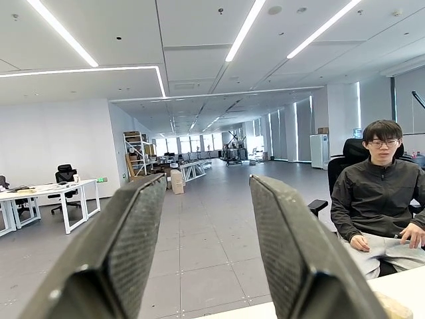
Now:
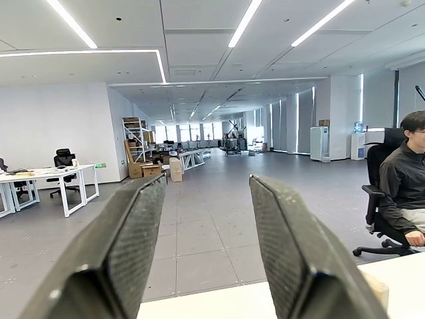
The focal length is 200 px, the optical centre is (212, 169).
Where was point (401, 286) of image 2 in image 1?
[415, 301]
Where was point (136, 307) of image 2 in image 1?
on the gripper
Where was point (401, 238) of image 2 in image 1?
moved
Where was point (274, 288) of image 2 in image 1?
on the gripper
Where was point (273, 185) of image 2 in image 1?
on the gripper
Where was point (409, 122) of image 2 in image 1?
moved
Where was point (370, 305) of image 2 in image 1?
on the gripper
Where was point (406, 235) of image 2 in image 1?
moved
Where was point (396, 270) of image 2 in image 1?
[409, 283]
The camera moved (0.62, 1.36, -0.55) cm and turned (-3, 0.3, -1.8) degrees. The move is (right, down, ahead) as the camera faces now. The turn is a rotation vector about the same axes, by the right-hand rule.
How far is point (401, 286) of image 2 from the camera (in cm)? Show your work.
Match in image 1: (415, 301)
Lens distortion: too large to triangulate
Depth ≈ 47.6 cm
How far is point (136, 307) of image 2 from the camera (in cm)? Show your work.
Match in image 1: it moves with the camera, so can't triangulate
Depth ≈ 6.8 cm
